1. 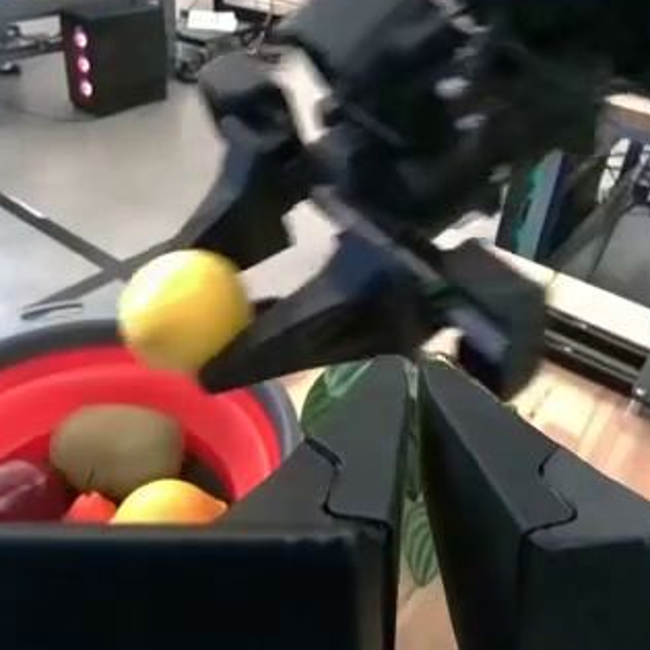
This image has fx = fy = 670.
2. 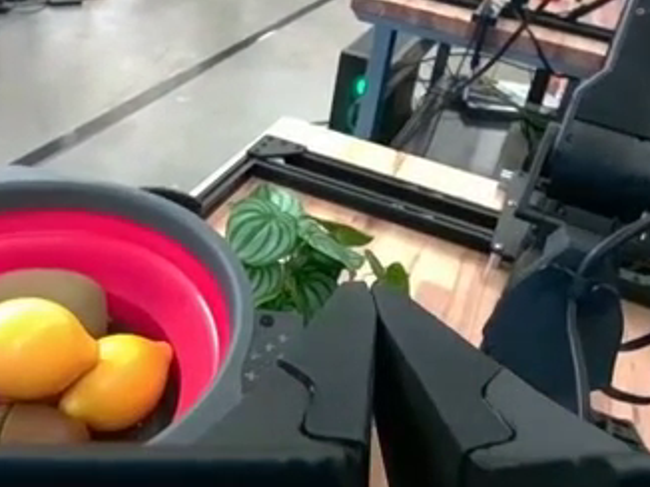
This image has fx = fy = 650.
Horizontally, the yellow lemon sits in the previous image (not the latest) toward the left.
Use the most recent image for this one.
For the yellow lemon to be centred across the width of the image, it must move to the right.
